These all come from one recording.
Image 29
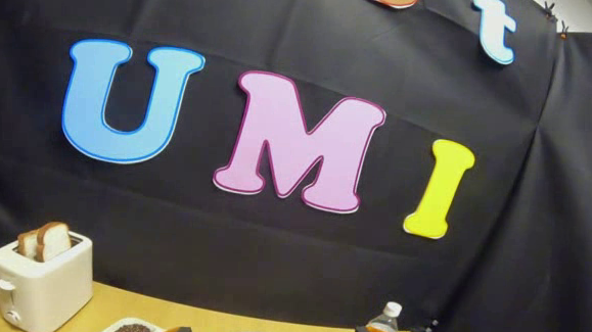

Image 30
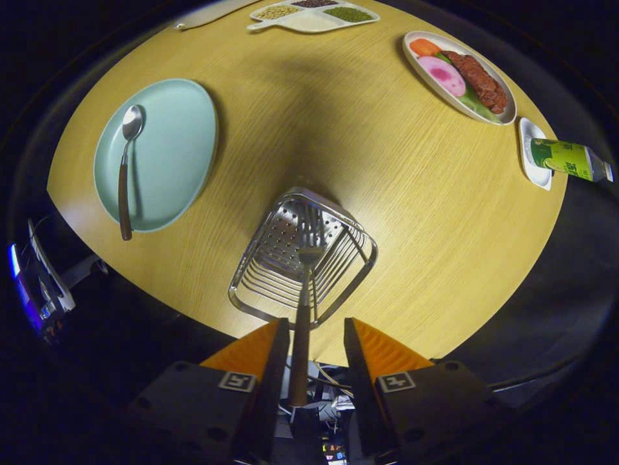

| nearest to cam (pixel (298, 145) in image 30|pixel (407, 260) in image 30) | pixel (298, 145) in image 30 |
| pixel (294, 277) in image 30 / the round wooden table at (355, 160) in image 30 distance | 16 cm |
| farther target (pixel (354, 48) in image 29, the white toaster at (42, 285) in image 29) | pixel (354, 48) in image 29 |
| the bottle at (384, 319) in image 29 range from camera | 50 cm |
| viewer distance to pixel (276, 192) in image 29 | 73 cm |
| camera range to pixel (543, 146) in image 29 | 84 cm |
